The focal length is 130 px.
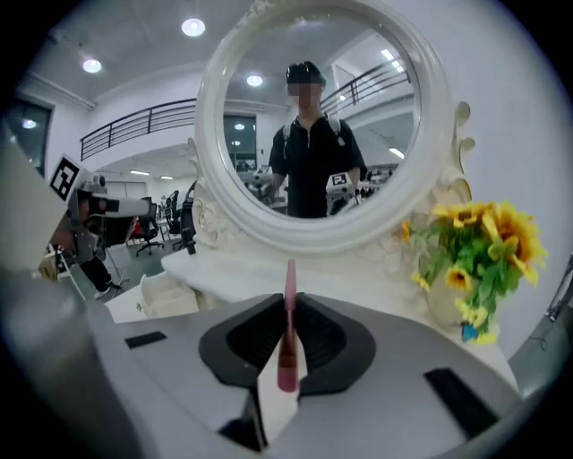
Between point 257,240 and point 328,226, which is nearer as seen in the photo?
point 328,226

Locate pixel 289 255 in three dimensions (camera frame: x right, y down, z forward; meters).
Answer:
(-0.002, 0.054, 0.266)

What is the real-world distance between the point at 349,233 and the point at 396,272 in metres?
0.12

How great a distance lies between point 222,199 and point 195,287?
196 millimetres

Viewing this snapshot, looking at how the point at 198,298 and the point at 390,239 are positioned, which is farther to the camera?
the point at 198,298

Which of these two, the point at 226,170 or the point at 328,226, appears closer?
the point at 328,226

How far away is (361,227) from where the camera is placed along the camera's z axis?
0.647 feet

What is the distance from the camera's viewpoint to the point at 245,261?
315mm

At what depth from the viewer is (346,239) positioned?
208 millimetres

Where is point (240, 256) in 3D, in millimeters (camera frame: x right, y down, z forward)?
(-126, 72, 326)

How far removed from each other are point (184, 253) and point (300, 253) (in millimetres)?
354

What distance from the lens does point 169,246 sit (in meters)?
2.50

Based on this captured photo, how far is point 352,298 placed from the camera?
196 millimetres

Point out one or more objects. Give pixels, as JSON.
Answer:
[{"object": "thin pink makeup stick", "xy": [288, 334]}, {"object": "oval mirror", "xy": [309, 135]}, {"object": "cream drawer", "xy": [168, 295]}]

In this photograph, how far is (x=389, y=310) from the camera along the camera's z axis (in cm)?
15.9

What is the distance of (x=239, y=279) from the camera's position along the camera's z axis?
250mm

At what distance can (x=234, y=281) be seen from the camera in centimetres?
24.4

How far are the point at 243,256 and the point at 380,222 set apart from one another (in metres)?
0.30
